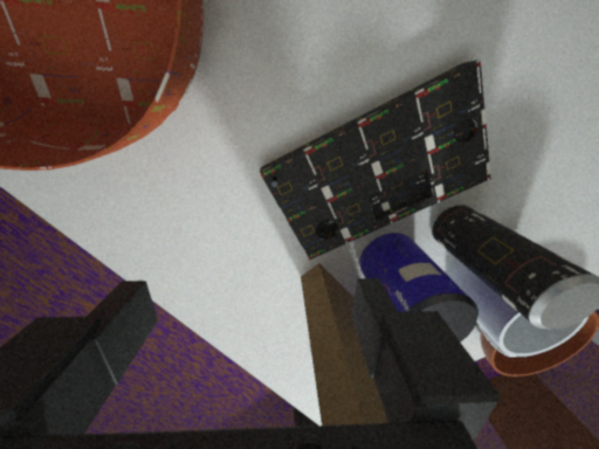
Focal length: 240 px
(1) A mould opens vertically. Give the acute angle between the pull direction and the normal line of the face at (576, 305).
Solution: approx. 0 degrees
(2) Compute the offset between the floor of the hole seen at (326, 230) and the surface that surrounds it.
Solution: approx. 16 millimetres
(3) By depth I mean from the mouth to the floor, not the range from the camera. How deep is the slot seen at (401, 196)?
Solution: approx. 13 millimetres
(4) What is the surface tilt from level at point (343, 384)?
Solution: approx. 90 degrees
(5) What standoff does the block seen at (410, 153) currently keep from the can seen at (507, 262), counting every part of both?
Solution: approx. 24 millimetres
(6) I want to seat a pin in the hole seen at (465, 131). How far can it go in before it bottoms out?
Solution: approx. 7 millimetres
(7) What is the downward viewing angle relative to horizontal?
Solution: approx. 62 degrees
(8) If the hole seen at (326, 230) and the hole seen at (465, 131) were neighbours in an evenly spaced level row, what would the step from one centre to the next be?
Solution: approx. 158 millimetres
